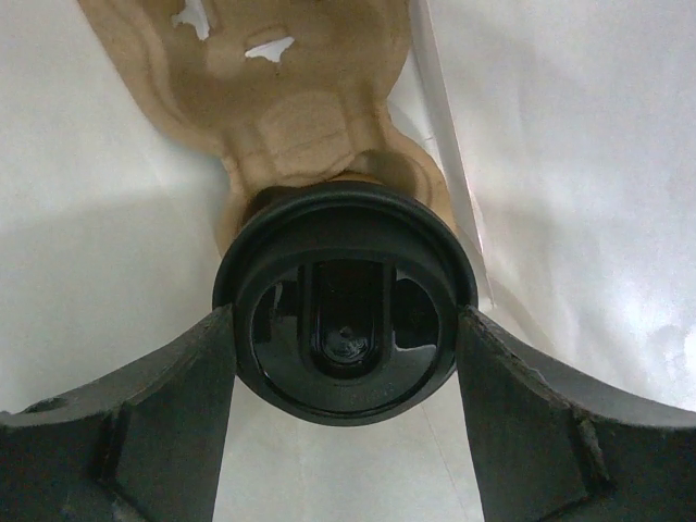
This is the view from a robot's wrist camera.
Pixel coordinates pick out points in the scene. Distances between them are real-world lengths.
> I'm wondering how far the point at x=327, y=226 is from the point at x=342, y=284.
0.020 metres
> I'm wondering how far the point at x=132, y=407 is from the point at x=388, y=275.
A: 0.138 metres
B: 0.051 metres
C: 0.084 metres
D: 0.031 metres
C
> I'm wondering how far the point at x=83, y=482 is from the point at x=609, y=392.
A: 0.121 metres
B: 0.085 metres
B
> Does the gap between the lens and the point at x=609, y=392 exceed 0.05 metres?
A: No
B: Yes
B
